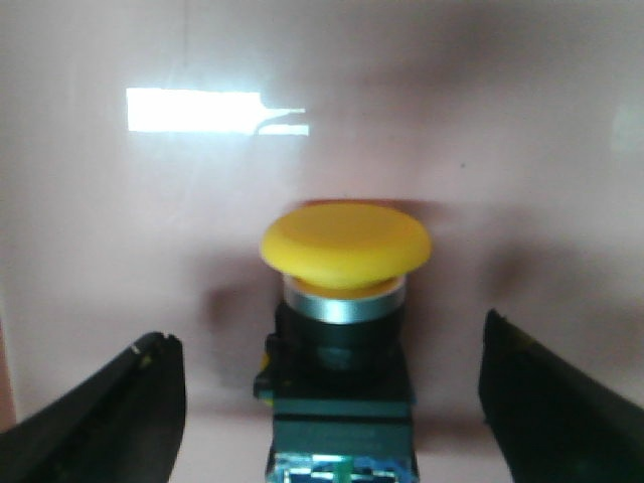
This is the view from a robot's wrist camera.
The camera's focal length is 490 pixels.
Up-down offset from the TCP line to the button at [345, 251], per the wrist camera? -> 0.031m up
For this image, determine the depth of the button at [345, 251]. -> approx. 0.102m
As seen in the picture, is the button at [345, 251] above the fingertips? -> yes
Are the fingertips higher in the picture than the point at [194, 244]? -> no
